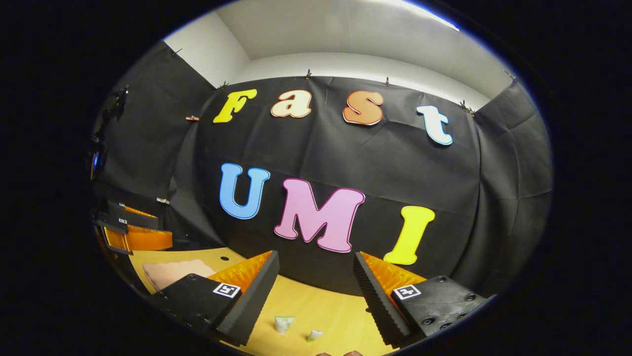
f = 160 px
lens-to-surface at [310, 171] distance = 0.681 meters
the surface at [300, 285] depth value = 0.653 meters
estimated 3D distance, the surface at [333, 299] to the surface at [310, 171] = 0.702 meters
